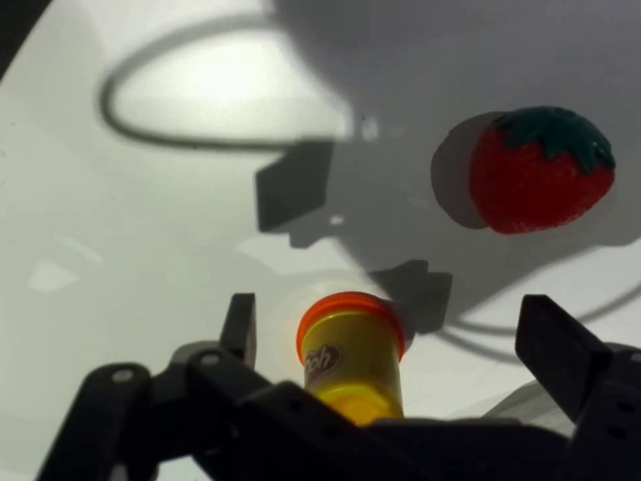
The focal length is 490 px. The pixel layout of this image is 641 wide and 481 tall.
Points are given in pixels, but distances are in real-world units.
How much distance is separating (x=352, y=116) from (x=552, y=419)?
0.172 metres

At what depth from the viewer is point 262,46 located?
0.607ft

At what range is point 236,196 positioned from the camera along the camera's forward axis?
0.691ft

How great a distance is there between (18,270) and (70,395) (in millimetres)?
78

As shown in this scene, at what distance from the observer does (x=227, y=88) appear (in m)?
0.192

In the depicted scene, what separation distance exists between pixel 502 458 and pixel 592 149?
11.2 cm

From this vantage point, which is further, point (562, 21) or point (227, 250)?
point (227, 250)

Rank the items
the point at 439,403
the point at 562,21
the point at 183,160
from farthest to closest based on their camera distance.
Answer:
the point at 439,403, the point at 183,160, the point at 562,21

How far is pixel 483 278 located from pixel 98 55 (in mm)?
187

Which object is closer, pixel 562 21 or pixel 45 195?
pixel 562 21

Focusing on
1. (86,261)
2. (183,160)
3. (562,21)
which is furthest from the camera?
(86,261)

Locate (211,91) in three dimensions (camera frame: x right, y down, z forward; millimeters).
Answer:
(-43, -59, 192)

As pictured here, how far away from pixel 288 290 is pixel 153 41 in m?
0.120

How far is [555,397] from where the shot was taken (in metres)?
0.140

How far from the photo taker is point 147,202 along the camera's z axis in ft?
0.696

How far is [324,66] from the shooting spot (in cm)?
18.8

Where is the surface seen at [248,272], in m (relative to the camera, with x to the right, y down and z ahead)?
(-0.034, 0.015, 0.226)

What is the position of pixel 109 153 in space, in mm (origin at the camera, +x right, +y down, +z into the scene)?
(-89, -37, 203)

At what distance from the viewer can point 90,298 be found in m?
0.233

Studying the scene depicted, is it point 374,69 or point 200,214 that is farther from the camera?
point 200,214

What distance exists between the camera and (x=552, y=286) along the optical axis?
0.739ft

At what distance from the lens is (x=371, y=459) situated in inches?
2.98
